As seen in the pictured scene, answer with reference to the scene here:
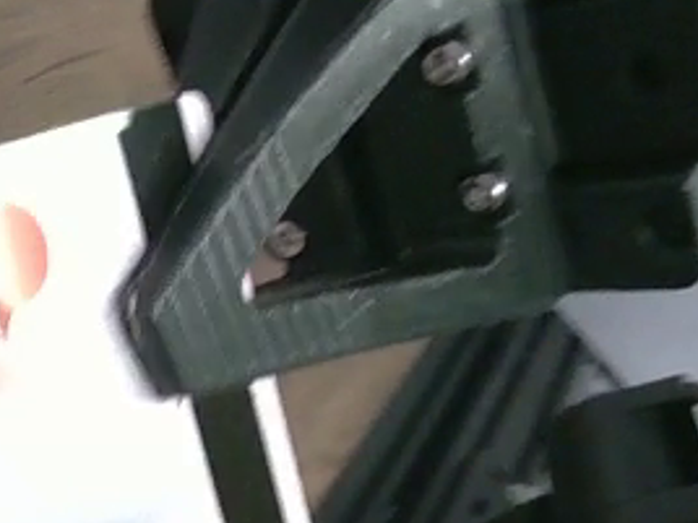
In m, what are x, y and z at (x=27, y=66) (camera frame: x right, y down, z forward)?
(-0.165, -0.100, 0.511)

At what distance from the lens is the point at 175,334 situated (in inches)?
4.85

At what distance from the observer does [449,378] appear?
24.25 inches

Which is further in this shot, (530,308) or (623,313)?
(623,313)

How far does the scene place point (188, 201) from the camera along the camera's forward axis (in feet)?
0.429

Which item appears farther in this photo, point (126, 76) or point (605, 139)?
point (126, 76)

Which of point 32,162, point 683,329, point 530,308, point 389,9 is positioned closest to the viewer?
point 32,162

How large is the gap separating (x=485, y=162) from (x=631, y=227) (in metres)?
0.026

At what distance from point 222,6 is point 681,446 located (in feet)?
1.051

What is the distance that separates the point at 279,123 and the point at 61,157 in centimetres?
3.1

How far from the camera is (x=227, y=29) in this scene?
0.529ft

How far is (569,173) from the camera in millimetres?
172

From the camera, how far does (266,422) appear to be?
5.68 inches

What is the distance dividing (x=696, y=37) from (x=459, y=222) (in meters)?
0.044

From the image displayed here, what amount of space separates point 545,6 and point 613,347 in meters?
0.632

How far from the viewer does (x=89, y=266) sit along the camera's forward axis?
0.120m

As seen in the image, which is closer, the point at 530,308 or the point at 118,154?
the point at 118,154

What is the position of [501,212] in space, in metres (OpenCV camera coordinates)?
(0.023, -0.008, 0.164)

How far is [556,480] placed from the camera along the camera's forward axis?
44.2 cm

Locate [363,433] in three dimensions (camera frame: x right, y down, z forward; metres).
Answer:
(0.007, 0.089, 0.531)

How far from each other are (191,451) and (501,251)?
0.060m

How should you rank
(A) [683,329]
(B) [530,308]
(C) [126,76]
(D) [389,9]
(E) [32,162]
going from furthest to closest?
(A) [683,329] > (C) [126,76] > (B) [530,308] > (D) [389,9] > (E) [32,162]

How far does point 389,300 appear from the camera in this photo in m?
0.150
